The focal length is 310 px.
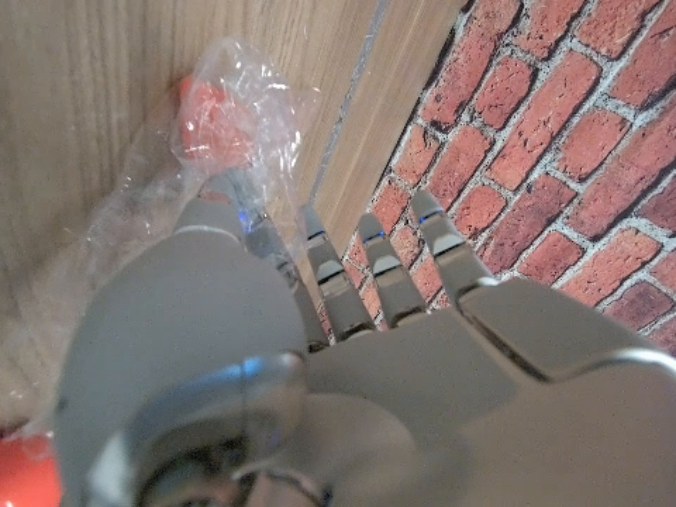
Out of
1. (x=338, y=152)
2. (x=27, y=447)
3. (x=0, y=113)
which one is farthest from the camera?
(x=338, y=152)

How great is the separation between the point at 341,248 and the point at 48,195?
53.6 centimetres

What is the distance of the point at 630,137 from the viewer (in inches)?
17.50

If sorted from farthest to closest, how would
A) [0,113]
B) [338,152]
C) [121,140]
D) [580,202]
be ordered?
1. [580,202]
2. [338,152]
3. [121,140]
4. [0,113]

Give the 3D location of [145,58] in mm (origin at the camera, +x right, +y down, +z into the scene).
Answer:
(-86, -80, 139)

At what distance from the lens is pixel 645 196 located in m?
0.458

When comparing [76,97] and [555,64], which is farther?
[555,64]

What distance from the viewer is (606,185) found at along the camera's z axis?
0.469 metres

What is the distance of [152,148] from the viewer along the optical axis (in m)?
0.151

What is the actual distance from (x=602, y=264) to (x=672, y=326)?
0.129 meters

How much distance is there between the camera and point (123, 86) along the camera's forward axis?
0.137 m

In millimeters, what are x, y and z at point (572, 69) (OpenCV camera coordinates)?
(318, -230, 448)

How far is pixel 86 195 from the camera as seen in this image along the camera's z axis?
0.147m

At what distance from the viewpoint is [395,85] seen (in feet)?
1.373

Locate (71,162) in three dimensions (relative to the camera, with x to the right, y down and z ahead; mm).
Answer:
(-118, -37, 134)

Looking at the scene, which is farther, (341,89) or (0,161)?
(341,89)

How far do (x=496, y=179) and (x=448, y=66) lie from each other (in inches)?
7.11

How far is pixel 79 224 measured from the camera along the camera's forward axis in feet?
0.494

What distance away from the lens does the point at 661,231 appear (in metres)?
0.464

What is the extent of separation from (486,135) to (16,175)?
0.555 metres

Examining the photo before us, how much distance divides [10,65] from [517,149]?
1.848 ft

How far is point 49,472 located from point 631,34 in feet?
2.270

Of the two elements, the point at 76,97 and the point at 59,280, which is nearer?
the point at 76,97
